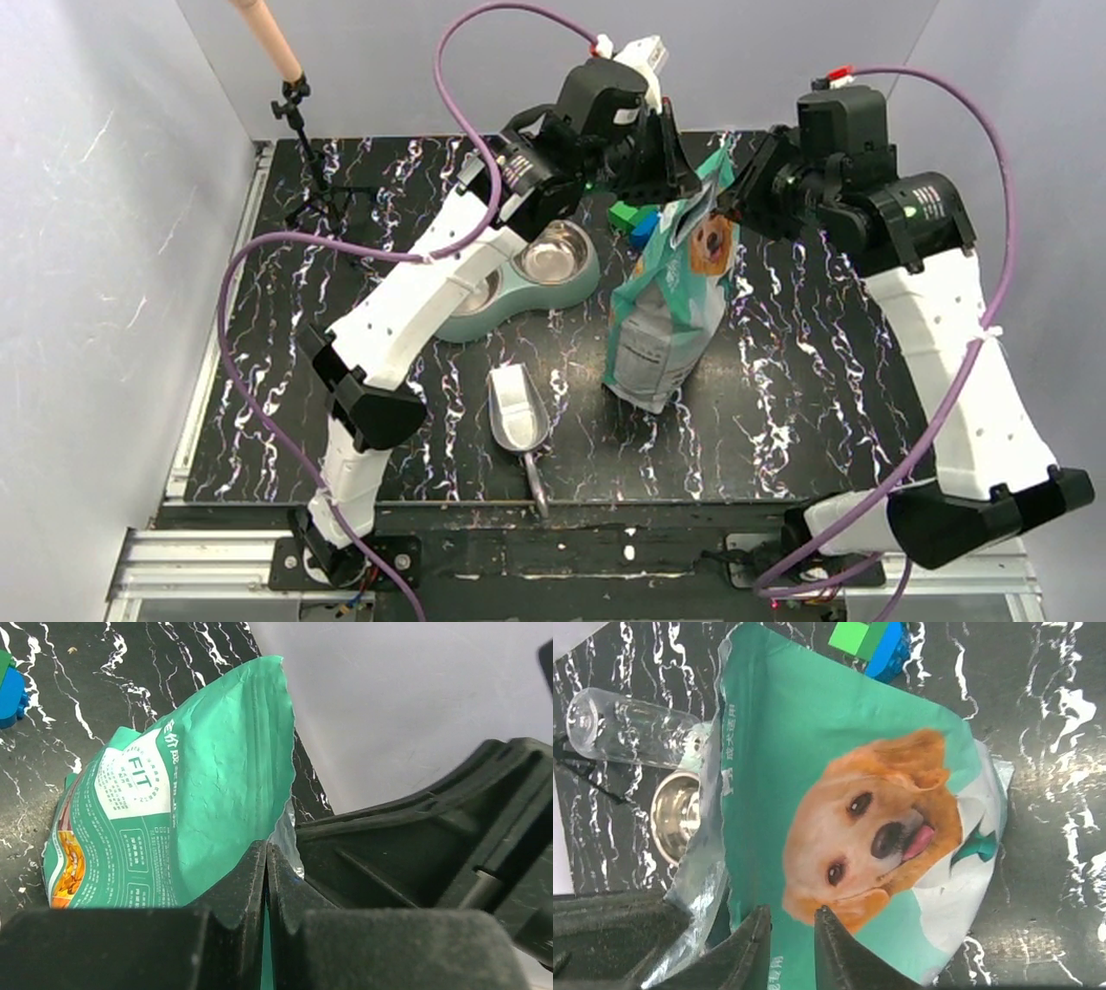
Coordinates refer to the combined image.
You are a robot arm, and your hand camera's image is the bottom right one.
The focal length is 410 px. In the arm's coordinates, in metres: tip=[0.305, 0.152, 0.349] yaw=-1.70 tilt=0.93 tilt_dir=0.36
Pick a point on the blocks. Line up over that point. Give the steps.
Blocks: pixel (879, 637)
Where the gripper would land: (879, 886)
Gap right in the image ≈ -0.082 m
Gap up in the image ≈ 0.231 m
Image right, in the arm's axes = (cos(yaw), sin(yaw)) = (cos(-1.70), sin(-1.70)) = (-0.129, -0.992)
Image up, in the arm's axes = (-sin(yaw), cos(yaw)) = (0.992, -0.129)
Move = gap right × image right + gap up × image up = -0.082 × (-0.129, -0.992) + 0.231 × (0.992, -0.129) = (0.240, 0.052) m
Target = tip + move = (0.305, 0.152) + (0.240, 0.052) = (0.545, 0.204) m
Distance to move = √(0.240² + 0.052²) = 0.246 m
Lined up before the move (within 0.02 m)? 0.246 ≥ 0.02, so no
